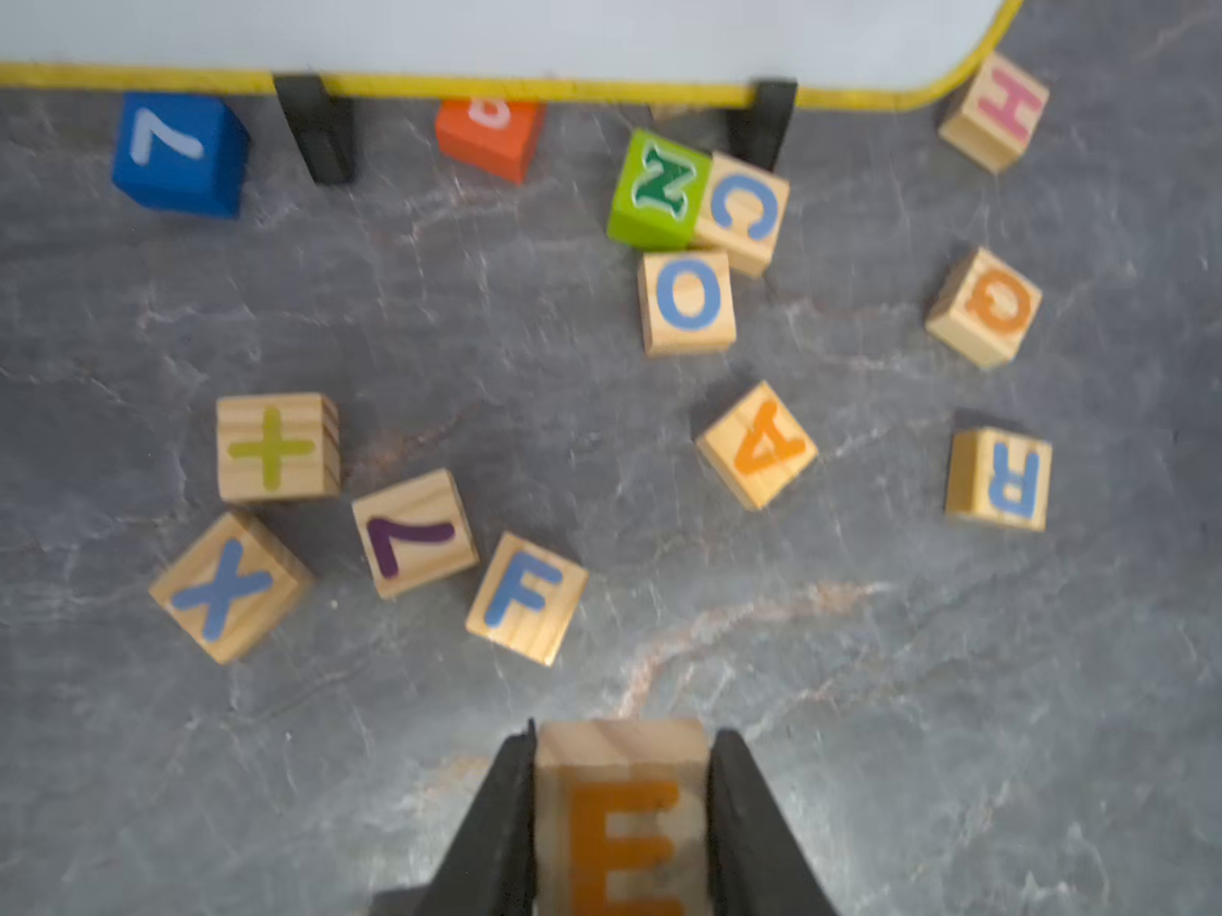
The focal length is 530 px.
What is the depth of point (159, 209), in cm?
17.6
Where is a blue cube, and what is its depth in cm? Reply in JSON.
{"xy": [184, 142], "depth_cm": 16.5}
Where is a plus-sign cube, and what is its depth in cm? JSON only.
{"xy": [279, 431], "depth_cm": 16.1}
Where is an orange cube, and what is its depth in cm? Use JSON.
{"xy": [484, 129], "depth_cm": 17.8}
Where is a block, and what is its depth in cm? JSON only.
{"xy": [620, 776], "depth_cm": 7.9}
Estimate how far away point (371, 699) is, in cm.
17.1
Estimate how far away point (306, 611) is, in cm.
17.1
